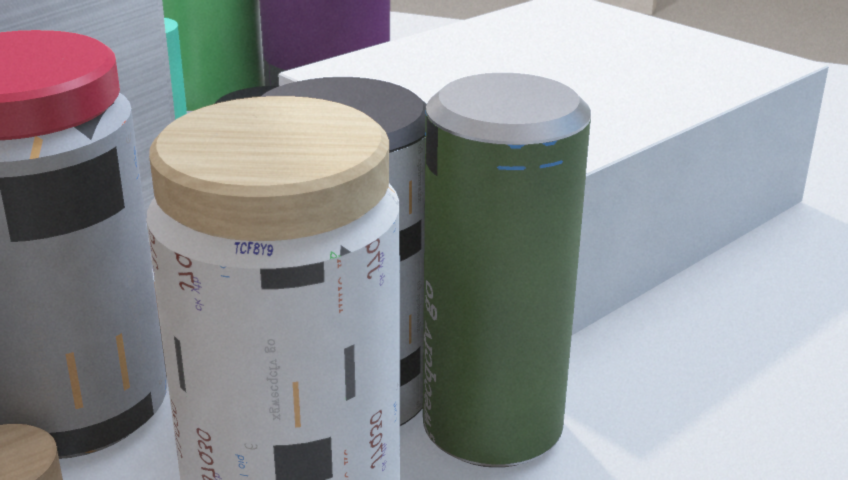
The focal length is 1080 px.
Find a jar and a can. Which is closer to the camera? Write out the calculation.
Jar: at (278, 290), depth ≈ 26.4 cm
Can: at (501, 263), depth ≈ 34.5 cm
Depths: 26.4 < 34.5
Answer: jar
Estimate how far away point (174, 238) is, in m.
0.269
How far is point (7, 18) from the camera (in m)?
0.407
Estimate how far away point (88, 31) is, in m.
0.441
